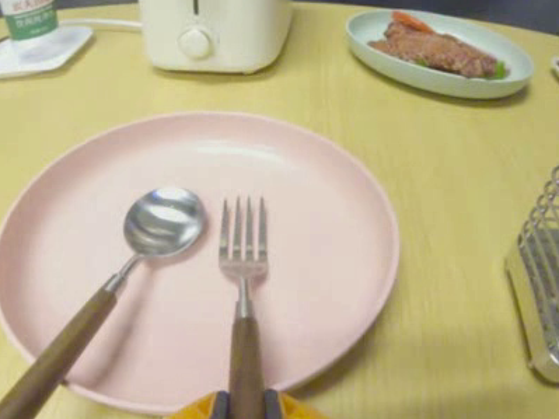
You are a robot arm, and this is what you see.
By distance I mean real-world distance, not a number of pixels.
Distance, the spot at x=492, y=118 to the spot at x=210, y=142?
262 millimeters
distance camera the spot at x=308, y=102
391 millimeters
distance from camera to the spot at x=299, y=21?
561 millimeters
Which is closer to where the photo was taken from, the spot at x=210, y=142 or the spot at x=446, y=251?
The spot at x=446, y=251
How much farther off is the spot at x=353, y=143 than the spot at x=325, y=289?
116 millimeters
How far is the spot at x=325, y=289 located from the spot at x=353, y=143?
160 millimeters
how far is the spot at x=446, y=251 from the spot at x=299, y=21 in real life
438 millimeters
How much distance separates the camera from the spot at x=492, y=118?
390 millimeters
